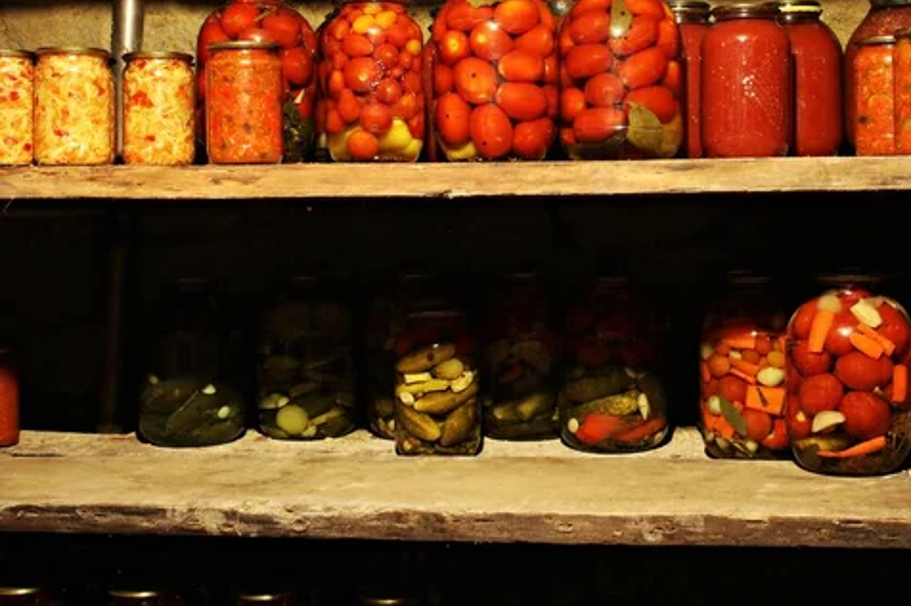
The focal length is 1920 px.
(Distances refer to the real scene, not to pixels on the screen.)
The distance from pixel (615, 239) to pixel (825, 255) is 0.30 m.
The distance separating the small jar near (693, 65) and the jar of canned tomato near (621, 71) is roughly 0.16 m.
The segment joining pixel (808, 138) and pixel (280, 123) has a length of 0.65 m.
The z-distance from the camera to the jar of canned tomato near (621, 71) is 2.27 m.
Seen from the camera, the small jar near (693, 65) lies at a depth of 2.40 m.
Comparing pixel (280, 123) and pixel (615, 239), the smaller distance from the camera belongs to pixel (280, 123).
